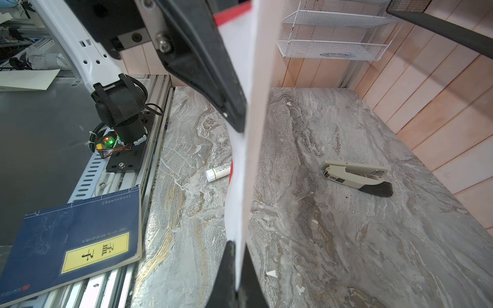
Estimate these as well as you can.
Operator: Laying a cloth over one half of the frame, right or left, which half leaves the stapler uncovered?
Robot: left
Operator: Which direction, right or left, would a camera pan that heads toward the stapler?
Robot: right
